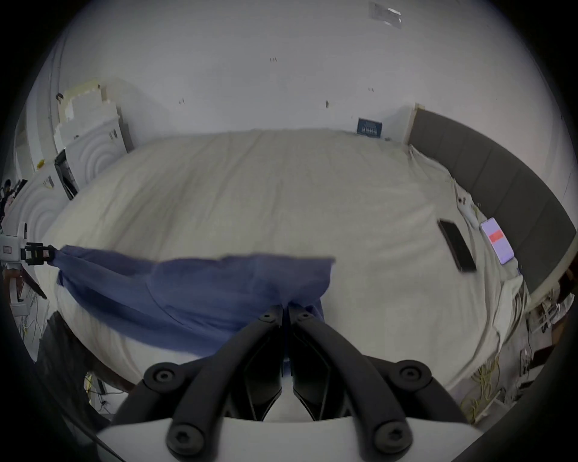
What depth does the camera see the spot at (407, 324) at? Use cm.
~18.9 cm.
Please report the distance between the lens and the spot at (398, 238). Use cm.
~30.5 cm.
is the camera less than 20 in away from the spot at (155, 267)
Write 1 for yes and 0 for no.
1
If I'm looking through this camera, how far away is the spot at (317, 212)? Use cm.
~34.6 cm.
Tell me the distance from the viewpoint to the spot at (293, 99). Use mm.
~836 mm.
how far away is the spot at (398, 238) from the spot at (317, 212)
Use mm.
~179 mm.
